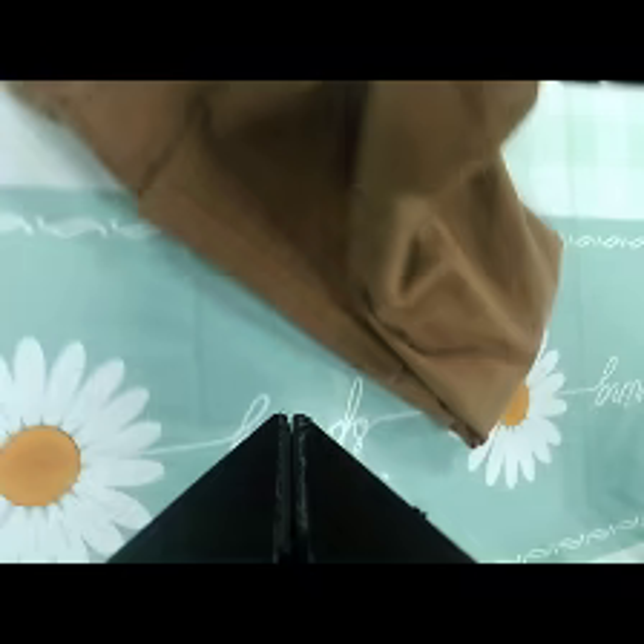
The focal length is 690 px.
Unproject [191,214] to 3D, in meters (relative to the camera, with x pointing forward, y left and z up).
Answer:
(0.365, 0.057, 0.063)

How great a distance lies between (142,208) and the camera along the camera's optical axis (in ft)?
1.161

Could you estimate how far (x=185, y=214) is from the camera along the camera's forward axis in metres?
0.363

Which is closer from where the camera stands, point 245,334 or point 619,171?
point 245,334

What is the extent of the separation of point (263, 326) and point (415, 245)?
0.104 m

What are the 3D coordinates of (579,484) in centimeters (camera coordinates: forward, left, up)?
(52.6, -21.3, -11.6)

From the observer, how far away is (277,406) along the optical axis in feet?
1.278

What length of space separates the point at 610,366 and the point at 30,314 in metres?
0.441

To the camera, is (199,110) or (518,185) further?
(518,185)

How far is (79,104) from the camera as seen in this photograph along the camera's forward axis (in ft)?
1.106

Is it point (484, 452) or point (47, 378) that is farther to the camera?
point (484, 452)

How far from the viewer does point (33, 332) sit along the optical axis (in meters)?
0.322

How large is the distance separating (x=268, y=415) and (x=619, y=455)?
12.83 inches

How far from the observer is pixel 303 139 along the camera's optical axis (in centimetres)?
39.8

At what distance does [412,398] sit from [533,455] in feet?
0.414

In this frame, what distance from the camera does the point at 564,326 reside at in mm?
524

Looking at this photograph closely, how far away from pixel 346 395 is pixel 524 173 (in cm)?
22.7

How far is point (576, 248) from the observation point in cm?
53.6

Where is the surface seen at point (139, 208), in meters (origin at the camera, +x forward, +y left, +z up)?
(0.354, 0.082, 0.064)

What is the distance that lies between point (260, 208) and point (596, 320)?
1.008 ft

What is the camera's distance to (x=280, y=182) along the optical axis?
391 mm
